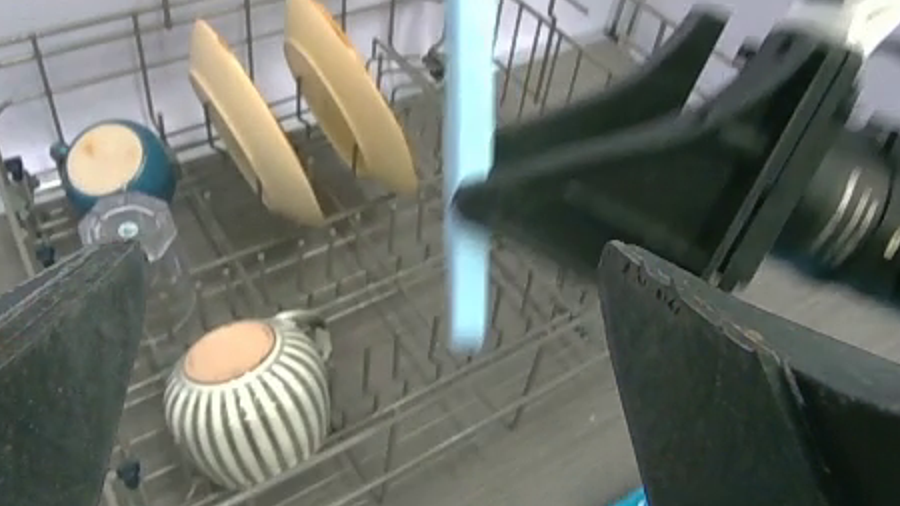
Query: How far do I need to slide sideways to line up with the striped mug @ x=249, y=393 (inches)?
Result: left: 3
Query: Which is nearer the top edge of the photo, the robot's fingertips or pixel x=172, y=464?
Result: the robot's fingertips
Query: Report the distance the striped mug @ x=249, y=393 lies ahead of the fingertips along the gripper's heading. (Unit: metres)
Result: 0.11
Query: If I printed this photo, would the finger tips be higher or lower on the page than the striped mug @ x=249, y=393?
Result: higher
